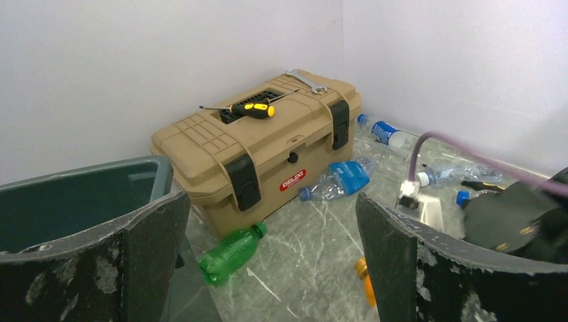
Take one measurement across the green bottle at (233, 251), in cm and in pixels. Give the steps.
Actual size ~ 6.2 cm
Edges: (223, 240), (244, 263)
Size in the image = sqrt((244 - 223)**2 + (263 - 240)**2) = 31 px
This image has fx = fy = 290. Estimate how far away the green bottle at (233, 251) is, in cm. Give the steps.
Distance from the camera = focal length * actual size / size in the image = 290 * 6.2 / 31 = 58.0 cm
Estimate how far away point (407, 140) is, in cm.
80.9
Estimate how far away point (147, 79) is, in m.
0.58
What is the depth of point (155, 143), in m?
0.59
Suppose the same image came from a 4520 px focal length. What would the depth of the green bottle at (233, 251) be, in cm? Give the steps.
Distance from the camera = focal length * actual size / size in the image = 4520 * 6.2 / 31 = 904.0 cm
